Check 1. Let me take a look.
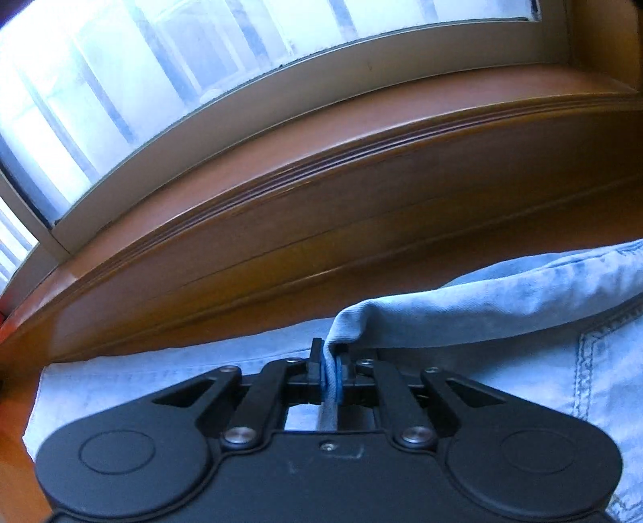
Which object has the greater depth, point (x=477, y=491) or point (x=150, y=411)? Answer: Point (x=150, y=411)
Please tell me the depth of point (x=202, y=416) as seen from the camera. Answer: Approximately 66 mm
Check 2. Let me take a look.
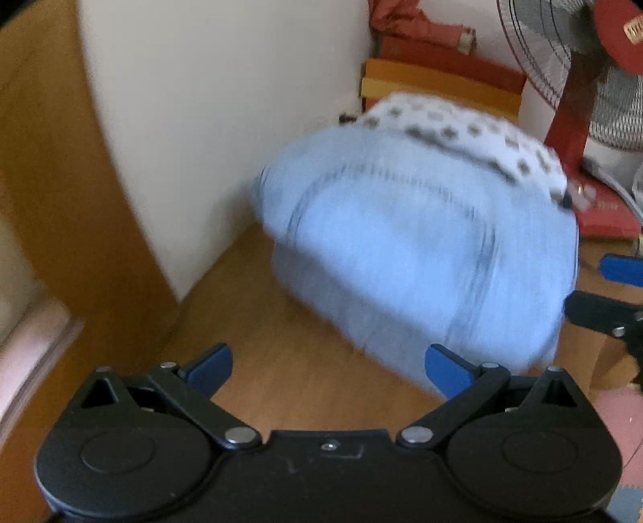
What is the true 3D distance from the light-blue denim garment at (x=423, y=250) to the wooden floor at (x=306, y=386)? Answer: Approximately 146 mm
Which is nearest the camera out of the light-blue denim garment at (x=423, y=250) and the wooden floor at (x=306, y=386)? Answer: The light-blue denim garment
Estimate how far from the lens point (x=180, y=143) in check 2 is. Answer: Approximately 219 mm
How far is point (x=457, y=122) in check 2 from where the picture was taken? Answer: Approximately 253 mm
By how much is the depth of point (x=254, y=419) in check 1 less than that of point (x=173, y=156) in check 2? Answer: 151 mm
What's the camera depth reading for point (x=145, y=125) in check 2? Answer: Approximately 178 mm
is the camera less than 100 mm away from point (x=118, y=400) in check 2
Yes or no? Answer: Yes
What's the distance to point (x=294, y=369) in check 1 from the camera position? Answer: Approximately 107 mm
